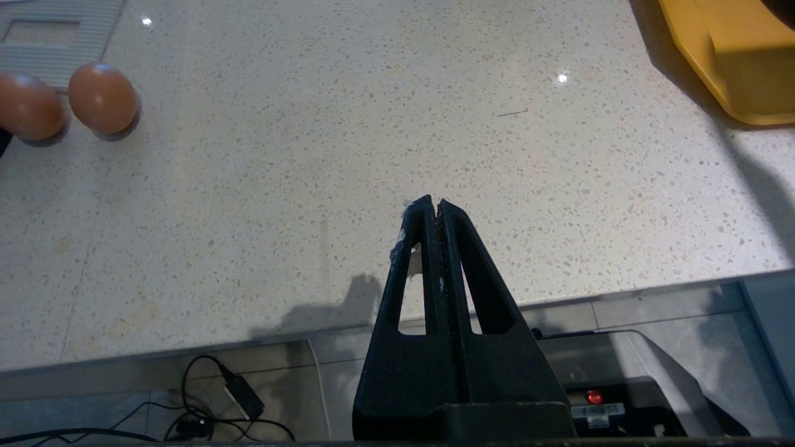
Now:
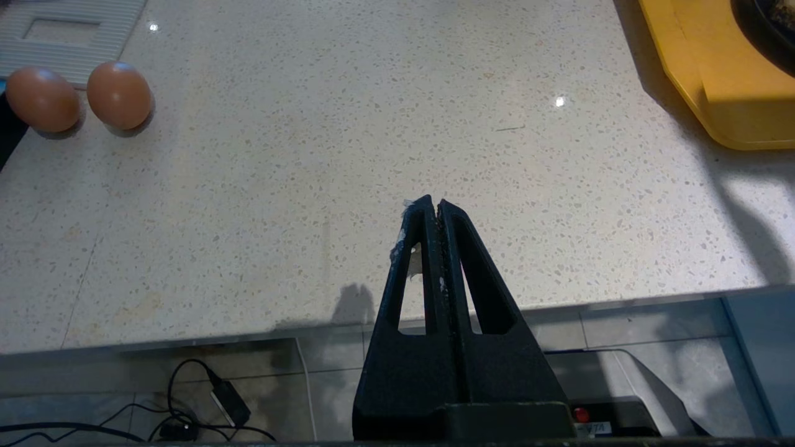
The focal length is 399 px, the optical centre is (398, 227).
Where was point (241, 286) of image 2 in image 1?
[239, 291]
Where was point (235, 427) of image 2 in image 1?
[249, 420]
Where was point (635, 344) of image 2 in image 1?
[646, 323]
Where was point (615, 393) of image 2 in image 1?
[627, 374]
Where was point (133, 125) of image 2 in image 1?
[119, 129]
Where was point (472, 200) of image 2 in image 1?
[475, 191]
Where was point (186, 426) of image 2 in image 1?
[202, 421]
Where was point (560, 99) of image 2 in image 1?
[564, 79]
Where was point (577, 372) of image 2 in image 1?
[588, 354]
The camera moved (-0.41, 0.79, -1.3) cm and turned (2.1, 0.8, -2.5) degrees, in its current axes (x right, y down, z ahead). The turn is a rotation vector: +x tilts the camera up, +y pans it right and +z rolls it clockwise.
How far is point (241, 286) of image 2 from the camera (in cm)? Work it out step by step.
Same point in image 1: (239, 291)
Lens distortion: small
With the camera's turn undone = (239, 291) rotated by (-2.1, -0.8, 2.5) degrees = (228, 299)
Disparity in x = 228 - 241 = -13 px
Pixels from centre = 228 - 398 = -170 px
Depth = (focal length * move right - pixels from centre * move ahead) / disparity = (399 * (-0.41) - (-170) * (-1.3)) / (-13) = (-163.59 - 221) / (-13) = -384.59 / (-13) = 29.6 cm
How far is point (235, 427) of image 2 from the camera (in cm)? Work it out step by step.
Same point in image 1: (249, 420)
Lens distortion: small
With the camera's turn undone = (249, 420) rotated by (-2.1, -0.8, 2.5) degrees = (231, 432)
Disparity in y = 432 - 427 = 5 px, too small to triangulate
Depth by eye ≈ 103.3 cm
